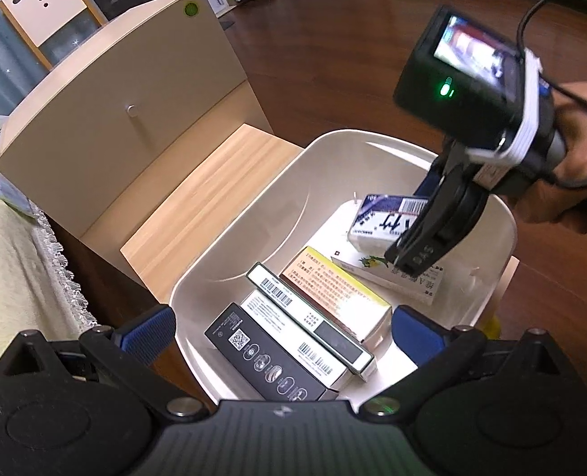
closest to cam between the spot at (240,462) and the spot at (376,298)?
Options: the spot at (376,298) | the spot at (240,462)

the spot at (240,462)

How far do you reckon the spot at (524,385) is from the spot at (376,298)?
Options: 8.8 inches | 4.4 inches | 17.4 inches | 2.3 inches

8.8 inches

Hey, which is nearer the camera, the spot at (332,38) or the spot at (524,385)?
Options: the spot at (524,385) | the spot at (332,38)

the spot at (524,385)

